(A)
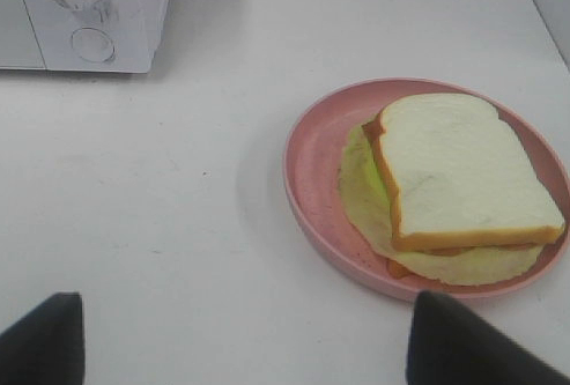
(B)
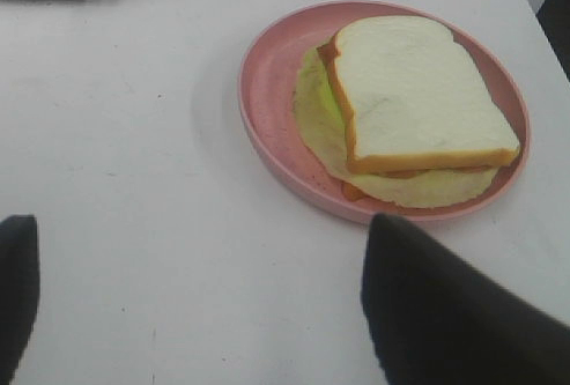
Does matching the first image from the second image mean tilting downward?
no
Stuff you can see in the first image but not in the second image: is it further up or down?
up
